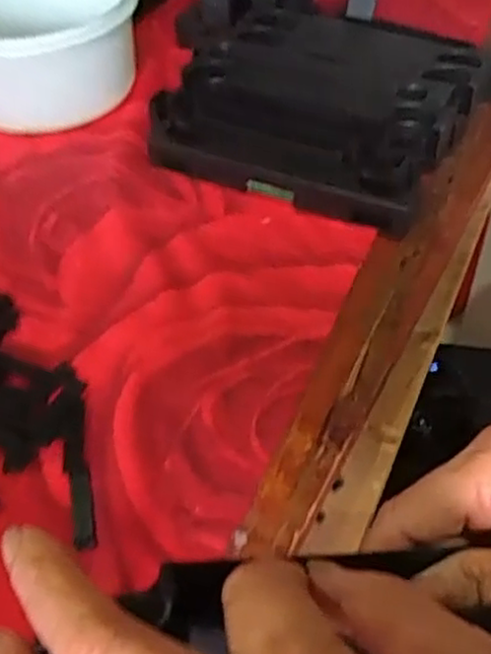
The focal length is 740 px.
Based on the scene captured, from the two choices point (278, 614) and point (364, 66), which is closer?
point (278, 614)

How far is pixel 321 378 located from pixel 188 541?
0.121 m

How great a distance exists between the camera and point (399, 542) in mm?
243

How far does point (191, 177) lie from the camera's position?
21.35 inches

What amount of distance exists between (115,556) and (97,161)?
1.038 feet

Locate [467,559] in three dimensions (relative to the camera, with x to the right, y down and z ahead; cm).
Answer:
(7.4, 7.7, 23.5)

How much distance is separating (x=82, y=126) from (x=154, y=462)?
0.314m

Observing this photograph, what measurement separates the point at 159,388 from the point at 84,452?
54mm

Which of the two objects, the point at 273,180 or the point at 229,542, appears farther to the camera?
the point at 273,180

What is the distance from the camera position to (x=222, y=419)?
389mm

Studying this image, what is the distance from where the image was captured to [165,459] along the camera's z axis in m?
0.372

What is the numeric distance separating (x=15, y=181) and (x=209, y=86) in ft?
0.509

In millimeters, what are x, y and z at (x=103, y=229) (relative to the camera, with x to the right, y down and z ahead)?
(-94, -64, 504)

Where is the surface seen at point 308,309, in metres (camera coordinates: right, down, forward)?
(0.037, -0.010, 0.441)

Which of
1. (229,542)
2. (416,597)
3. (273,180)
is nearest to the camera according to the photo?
(416,597)

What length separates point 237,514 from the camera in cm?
35.0

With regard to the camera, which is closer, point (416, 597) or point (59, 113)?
point (416, 597)

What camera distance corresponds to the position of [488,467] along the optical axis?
23.3 cm

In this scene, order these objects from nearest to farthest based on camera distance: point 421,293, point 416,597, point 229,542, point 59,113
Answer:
point 416,597, point 229,542, point 421,293, point 59,113

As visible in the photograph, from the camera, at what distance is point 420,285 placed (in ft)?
1.529

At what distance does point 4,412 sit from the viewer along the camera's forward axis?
0.393m

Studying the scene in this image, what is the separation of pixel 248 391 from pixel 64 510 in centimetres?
11.5

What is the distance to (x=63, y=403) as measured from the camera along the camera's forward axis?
401mm
